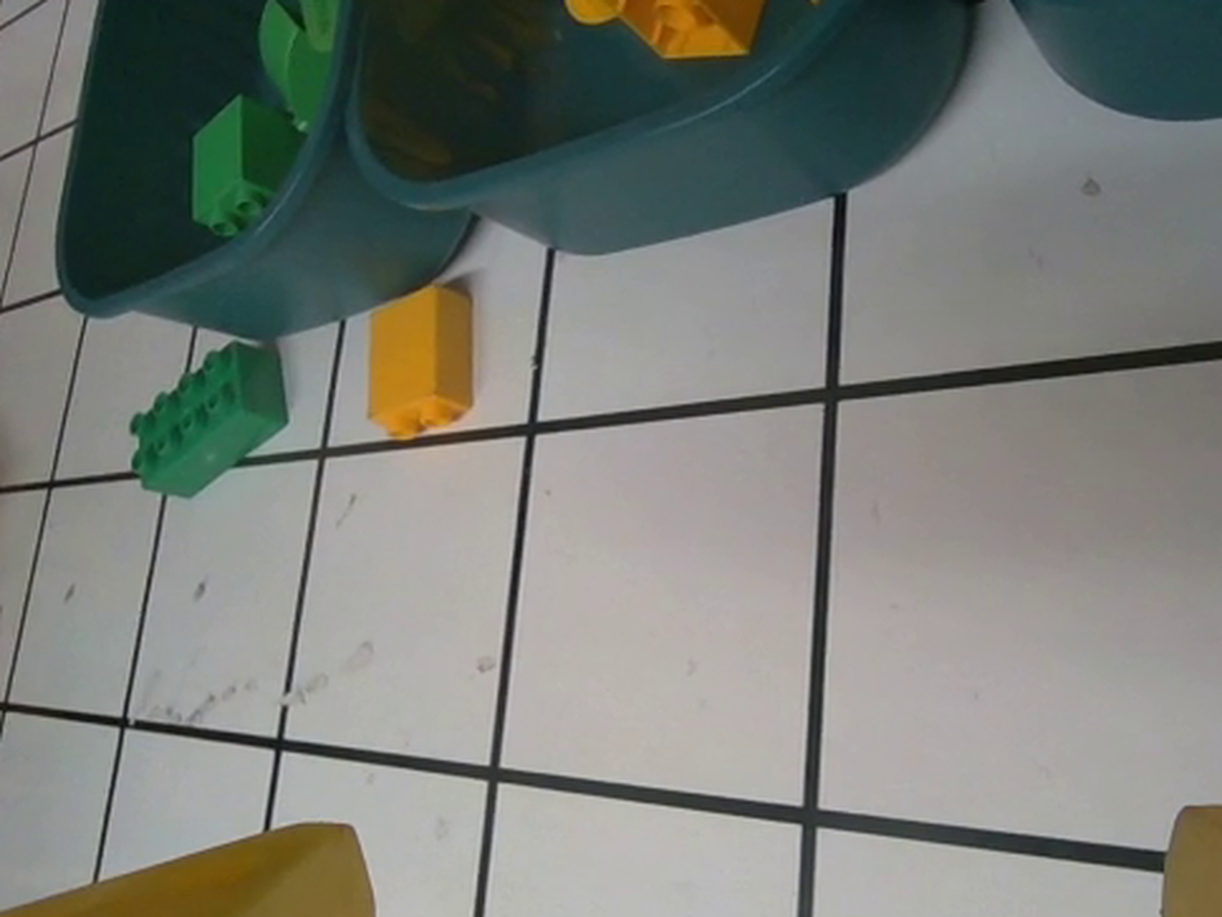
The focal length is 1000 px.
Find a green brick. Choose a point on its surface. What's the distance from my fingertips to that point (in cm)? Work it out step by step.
Where the fingertips would meet: pixel (761, 869), depth ≈ 9.3 cm
Green brick: pixel (220, 413), depth ≈ 35.2 cm
Forward = object depth - fingertip depth = 35.2 - 9.3 = 25.9 cm
Right of the fingertips ≈ -18.6 cm
Down from the fingertips ≈ -6.6 cm
Distance = √(forward² + right² + down²) = √(25.9² + (-18.6)² + (-6.6)²) = 32.6 cm
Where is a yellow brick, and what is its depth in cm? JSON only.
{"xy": [417, 332], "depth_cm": 31.2}
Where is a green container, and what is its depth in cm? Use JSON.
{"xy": [1175, 16], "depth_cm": 16.2}
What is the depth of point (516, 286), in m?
0.315
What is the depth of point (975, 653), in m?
0.214
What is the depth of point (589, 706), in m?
0.266
